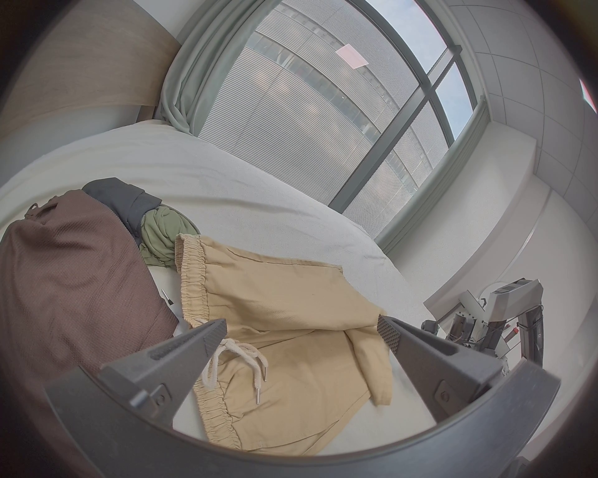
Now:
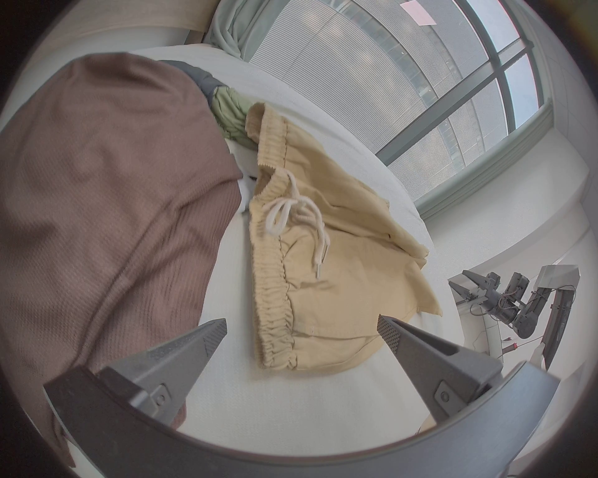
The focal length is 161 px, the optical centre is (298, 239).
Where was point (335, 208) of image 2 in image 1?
[266, 332]
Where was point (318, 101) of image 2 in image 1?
[267, 167]
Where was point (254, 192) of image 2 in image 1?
hidden
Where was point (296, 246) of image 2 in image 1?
[234, 380]
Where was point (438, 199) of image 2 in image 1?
[397, 230]
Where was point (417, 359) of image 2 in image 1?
on the gripper
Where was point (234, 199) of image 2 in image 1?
hidden
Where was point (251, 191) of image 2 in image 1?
hidden
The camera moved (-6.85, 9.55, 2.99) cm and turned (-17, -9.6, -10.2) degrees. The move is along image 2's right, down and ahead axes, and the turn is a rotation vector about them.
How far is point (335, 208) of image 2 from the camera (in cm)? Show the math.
Match in image 1: (266, 332)
Lens distortion: too large to triangulate
Depth by eye ~ 20.2 cm
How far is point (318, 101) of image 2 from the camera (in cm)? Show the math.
Match in image 1: (267, 167)
Lens distortion: too large to triangulate
Depth by eye ~ 95.0 cm
